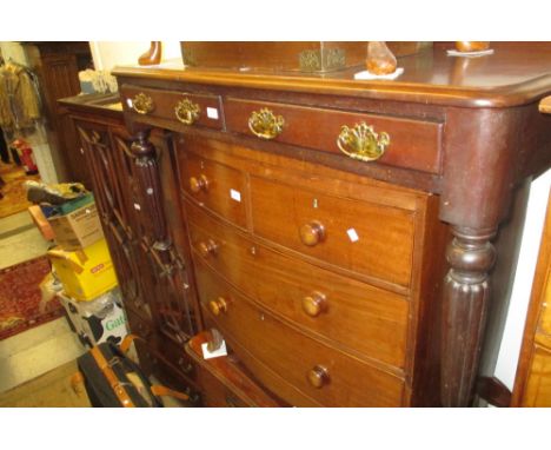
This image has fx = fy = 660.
Checking: how far is the turned reeded leg at (464, 311) from my camera right now?
A. 0.46 m B. 1.42 m C. 0.97 m D. 0.67 m
Answer: B.
Along the viewing direction, how far away is the point at (241, 112)?
A. 0.97 m B. 2.77 m C. 1.64 m
Answer: C.
Taking the point at (503, 151) as the closer one, how much farther is the point at (265, 336)?
A. 0.29 m B. 0.76 m C. 1.24 m D. 0.47 m
Answer: B.
In this photo, does the point at (277, 333) lie less than 1 m from the point the shot was taken from?
A. No B. Yes
Answer: A.
